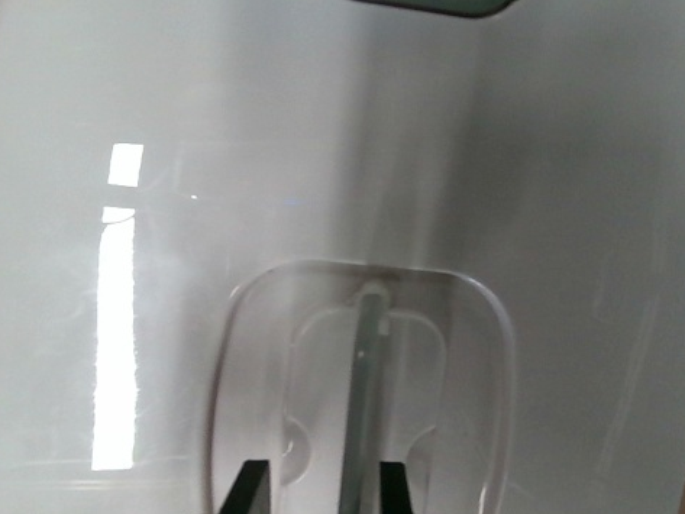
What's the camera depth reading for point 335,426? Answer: ~16.2 cm
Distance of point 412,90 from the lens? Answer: ~15.6 cm
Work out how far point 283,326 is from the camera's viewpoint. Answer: ~15.8 cm
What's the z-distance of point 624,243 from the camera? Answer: ~17.2 cm
